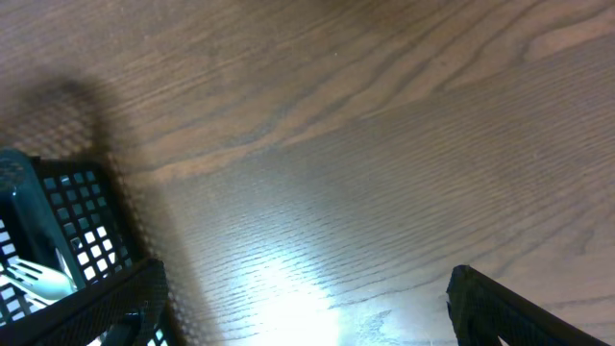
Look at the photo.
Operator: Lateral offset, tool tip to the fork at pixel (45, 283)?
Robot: left 9.5 inches
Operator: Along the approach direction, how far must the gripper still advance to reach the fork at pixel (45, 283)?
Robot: ~5.7 inches
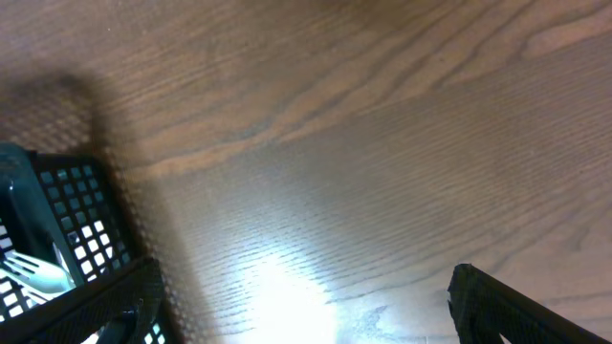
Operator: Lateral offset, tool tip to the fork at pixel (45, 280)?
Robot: left 9.4 inches
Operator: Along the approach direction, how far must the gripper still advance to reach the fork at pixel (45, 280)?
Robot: ~5.6 inches
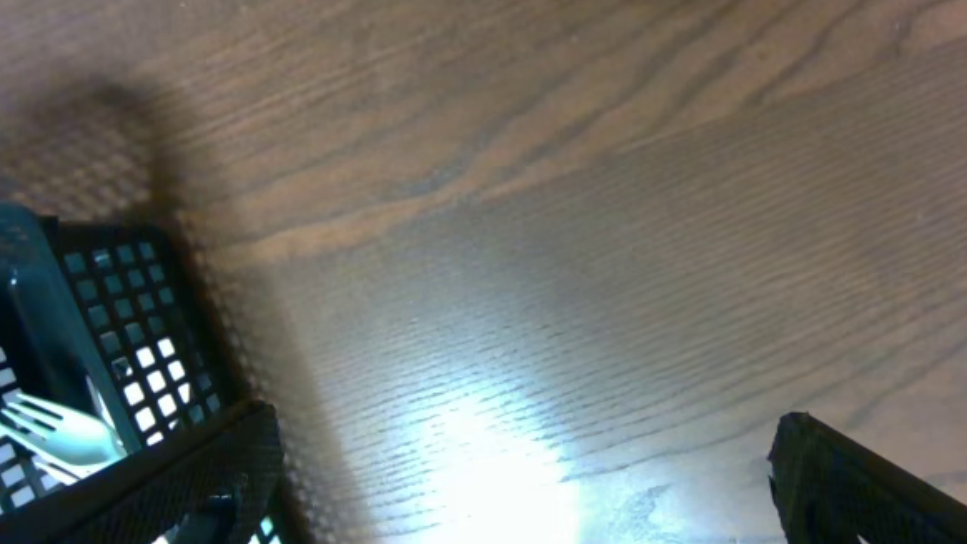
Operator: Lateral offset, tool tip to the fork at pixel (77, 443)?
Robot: left 9.4 inches
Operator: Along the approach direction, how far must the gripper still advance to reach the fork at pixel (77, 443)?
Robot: ~5.6 inches
